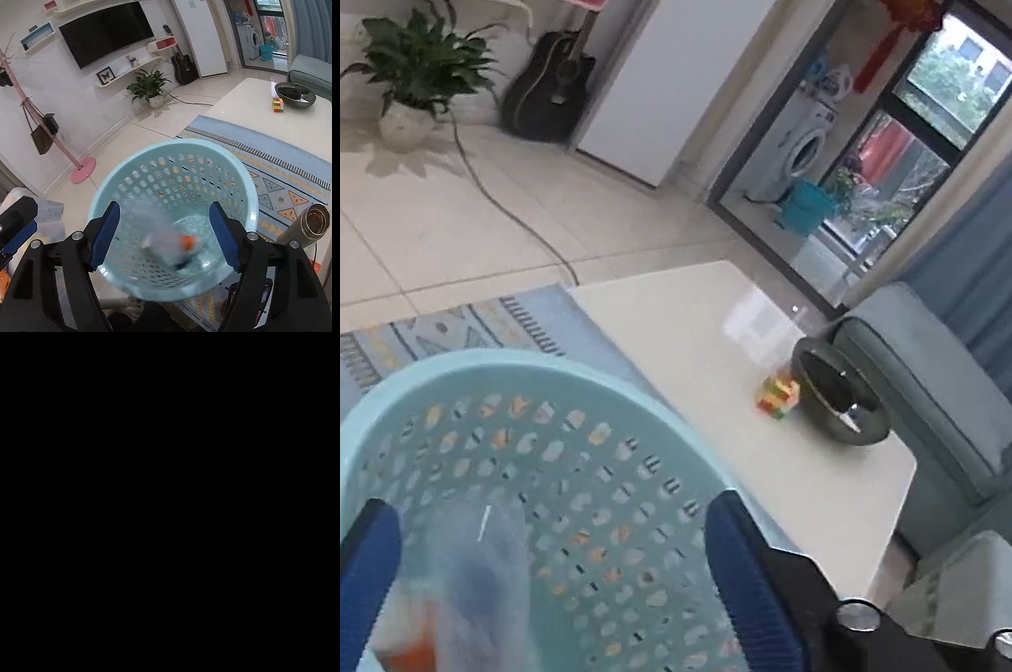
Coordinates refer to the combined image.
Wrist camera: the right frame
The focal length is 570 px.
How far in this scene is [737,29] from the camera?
2.17 metres

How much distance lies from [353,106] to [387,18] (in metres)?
0.35

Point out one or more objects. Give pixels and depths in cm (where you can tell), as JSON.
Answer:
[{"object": "clear plastic bottle", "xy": [483, 621]}, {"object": "light-blue perforated basket", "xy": [630, 398], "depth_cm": 35.5}]

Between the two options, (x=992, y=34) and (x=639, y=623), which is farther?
(x=992, y=34)

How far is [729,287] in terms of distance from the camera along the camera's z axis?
1248 mm

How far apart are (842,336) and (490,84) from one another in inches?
50.57

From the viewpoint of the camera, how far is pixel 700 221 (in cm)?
272.3

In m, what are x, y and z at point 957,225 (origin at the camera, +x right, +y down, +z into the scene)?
(1.235, -0.474, 2.226)

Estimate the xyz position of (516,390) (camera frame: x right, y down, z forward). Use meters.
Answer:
(-0.095, 0.033, 0.332)

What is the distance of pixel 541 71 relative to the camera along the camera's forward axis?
2.12 m

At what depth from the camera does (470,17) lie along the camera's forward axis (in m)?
1.73

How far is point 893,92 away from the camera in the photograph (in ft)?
11.63

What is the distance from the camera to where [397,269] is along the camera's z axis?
126.9 cm

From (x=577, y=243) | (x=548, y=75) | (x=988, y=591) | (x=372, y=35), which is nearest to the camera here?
(x=988, y=591)

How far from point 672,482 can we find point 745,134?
8.422ft

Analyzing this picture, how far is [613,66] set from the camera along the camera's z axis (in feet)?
8.10

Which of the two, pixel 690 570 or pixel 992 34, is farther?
pixel 992 34

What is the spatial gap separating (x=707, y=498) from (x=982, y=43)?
4.05 metres
